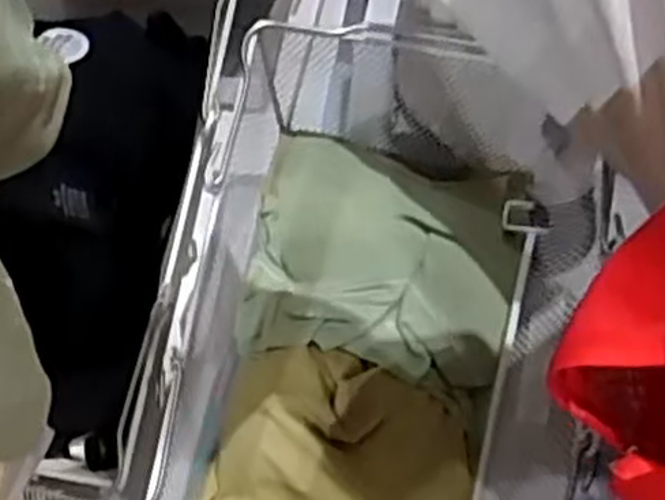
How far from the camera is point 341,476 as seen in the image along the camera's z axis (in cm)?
61.2

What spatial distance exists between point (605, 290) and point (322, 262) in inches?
12.85

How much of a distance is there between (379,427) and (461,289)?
0.363 feet

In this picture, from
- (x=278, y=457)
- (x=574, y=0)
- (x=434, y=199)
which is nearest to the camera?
(x=574, y=0)

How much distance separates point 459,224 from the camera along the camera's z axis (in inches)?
26.33

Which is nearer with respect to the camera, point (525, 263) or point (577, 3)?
point (577, 3)

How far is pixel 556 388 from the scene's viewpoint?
0.366 m

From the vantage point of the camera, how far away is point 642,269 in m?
0.344

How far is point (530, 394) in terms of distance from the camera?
0.625 m

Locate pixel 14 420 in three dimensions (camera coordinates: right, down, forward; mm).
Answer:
(-119, 64, 348)

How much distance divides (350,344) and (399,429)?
0.223ft

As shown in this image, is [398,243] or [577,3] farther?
[398,243]

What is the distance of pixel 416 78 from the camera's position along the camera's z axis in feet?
2.416

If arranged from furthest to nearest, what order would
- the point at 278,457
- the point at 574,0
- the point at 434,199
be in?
the point at 434,199, the point at 278,457, the point at 574,0

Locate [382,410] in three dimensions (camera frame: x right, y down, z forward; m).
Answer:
(0.033, 0.107, 0.640)

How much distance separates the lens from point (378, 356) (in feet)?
2.176

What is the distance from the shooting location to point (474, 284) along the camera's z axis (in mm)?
666

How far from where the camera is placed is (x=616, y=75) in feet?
1.676

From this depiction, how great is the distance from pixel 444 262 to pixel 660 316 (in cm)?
33.6

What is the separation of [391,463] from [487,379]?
0.098 m

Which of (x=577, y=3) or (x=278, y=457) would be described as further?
(x=278, y=457)

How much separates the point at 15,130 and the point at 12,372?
0.360 feet

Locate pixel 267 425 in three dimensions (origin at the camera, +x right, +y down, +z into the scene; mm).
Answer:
(-41, 113, 612)
